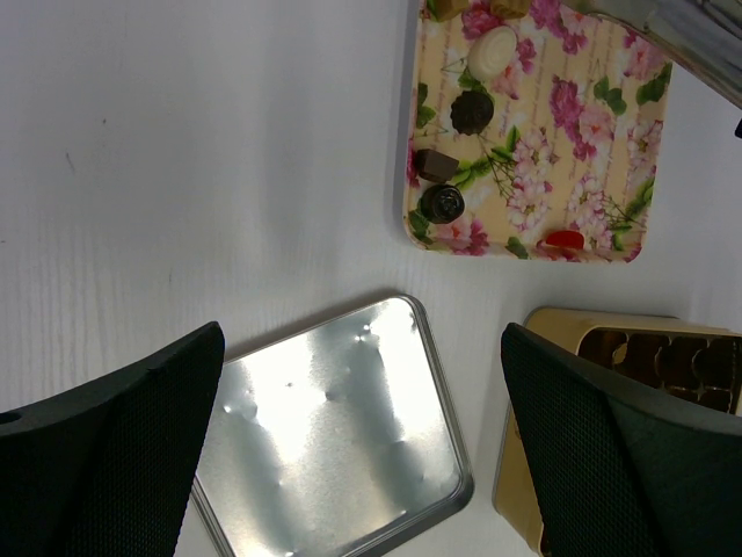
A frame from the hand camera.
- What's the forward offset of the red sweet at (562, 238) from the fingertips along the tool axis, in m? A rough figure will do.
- 0.16 m more.
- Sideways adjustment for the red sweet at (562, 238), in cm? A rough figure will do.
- That's 15 cm right.
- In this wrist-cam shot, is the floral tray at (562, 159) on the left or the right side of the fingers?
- The floral tray at (562, 159)? right.
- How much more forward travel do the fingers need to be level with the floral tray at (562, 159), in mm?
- I'd say 207 mm.
